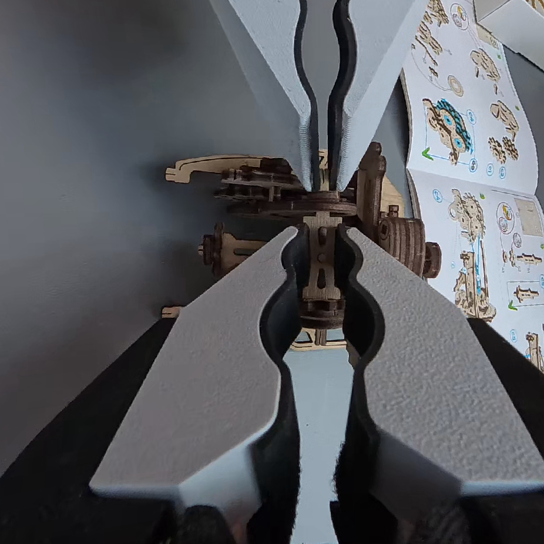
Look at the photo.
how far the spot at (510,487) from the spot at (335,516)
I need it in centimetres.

It comes to 14.2cm.

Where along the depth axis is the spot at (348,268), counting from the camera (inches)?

Approximately 4.5in.

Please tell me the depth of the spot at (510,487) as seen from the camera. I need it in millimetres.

It's about 61mm away.

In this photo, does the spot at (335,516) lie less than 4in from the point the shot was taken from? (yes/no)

no

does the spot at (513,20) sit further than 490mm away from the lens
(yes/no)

no

